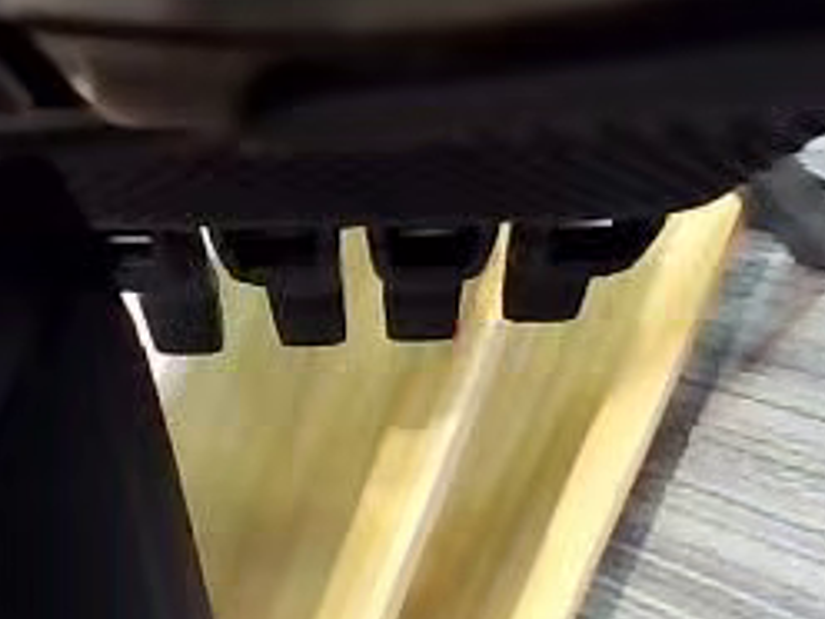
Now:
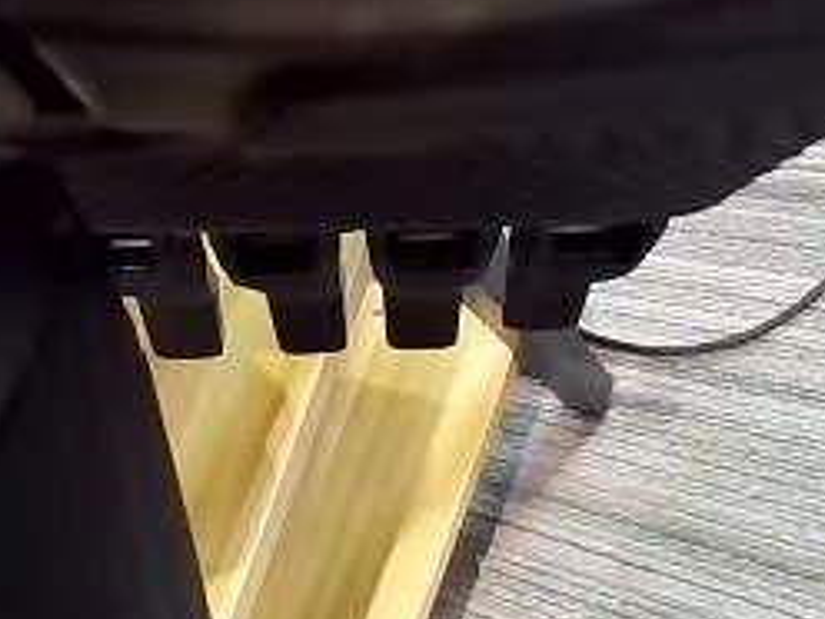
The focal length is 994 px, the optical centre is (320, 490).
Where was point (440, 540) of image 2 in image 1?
[647, 409]
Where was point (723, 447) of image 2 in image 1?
out of view
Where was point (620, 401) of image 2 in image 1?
out of view
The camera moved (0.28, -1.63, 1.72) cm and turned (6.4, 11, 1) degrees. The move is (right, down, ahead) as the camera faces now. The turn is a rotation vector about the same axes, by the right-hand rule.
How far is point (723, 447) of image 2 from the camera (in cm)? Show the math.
Match in image 1: out of view, so can't triangulate
Depth ≈ 57.1 cm
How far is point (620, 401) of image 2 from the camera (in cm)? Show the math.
Match in image 1: out of view, so can't triangulate
Depth ≈ 60.3 cm
